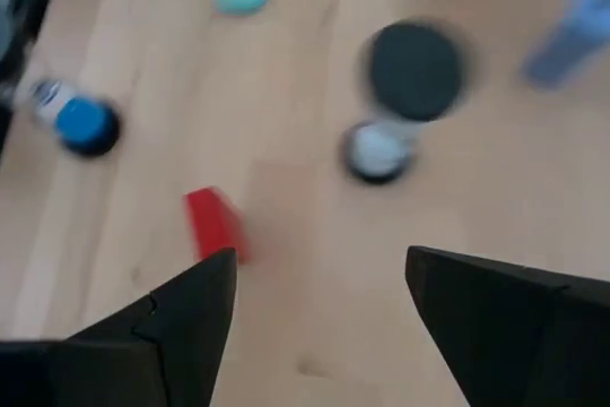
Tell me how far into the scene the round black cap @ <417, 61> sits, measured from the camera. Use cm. 15.2 cm
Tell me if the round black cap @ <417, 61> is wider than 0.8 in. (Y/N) Y
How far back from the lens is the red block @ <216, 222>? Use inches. 7.2 in
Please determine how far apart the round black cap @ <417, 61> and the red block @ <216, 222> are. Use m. 0.116 m
